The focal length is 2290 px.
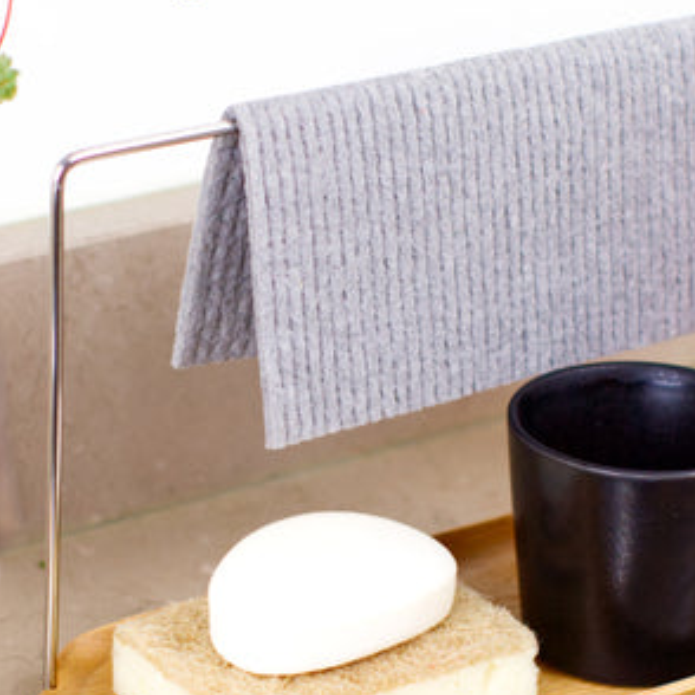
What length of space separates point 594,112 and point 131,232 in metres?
0.21

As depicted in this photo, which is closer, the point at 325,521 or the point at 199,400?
the point at 325,521

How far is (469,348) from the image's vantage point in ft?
3.10

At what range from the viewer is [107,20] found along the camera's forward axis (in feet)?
3.36

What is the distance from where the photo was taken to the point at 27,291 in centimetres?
100

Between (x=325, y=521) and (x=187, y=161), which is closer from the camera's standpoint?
(x=325, y=521)

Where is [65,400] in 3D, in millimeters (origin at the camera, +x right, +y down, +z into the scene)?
(-127, 24, 1031)

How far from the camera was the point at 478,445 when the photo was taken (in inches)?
45.4

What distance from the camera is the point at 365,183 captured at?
0.90m

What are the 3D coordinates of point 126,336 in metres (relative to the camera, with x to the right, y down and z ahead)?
(-0.10, 0.00, 1.04)

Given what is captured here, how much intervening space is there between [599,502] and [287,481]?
287mm

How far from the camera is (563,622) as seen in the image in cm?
90

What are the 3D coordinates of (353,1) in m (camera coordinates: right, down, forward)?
(0.00, -0.16, 1.10)

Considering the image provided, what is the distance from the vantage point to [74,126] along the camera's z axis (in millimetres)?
1034

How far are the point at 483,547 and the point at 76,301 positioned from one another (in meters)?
0.21

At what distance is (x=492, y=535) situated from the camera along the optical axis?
1028 millimetres

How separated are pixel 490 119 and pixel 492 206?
0.04 m

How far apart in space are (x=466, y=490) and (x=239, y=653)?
0.28m

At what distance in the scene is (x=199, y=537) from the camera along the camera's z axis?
3.48ft

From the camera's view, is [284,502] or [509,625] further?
[284,502]

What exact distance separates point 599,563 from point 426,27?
355 millimetres
